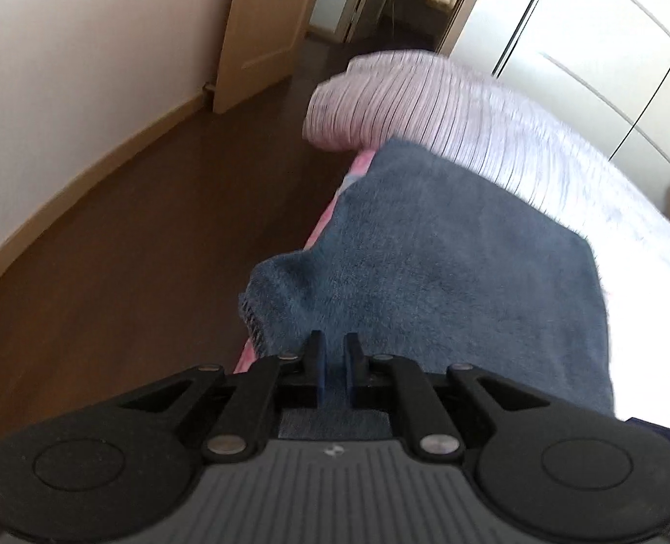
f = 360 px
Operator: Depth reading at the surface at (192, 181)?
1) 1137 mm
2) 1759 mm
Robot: 1)
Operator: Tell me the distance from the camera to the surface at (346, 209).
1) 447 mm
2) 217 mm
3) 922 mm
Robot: 2)
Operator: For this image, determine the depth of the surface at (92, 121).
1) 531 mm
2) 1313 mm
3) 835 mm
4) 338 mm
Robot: 3)
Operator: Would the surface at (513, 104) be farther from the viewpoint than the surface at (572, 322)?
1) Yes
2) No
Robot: 1)
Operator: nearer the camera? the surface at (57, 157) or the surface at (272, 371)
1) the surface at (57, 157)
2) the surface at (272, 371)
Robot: 2)
